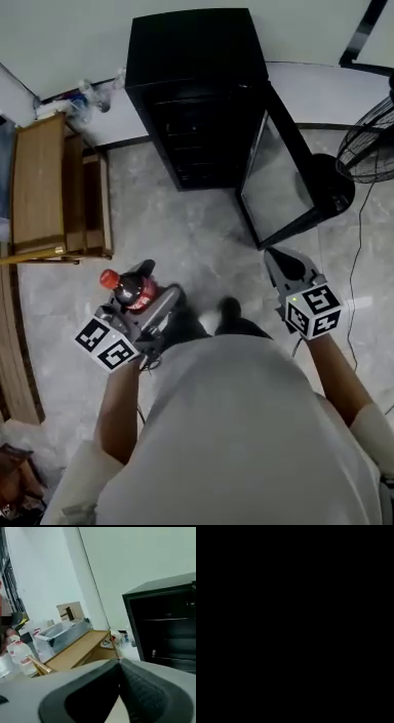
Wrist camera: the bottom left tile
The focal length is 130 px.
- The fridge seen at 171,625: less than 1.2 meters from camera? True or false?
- True.
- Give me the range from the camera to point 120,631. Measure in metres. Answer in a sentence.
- In this image, the depth of point 120,631 is roughly 1.41 meters.
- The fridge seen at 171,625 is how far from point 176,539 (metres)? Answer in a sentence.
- The actual distance between point 176,539 and the fridge seen at 171,625 is close to 0.67 meters.
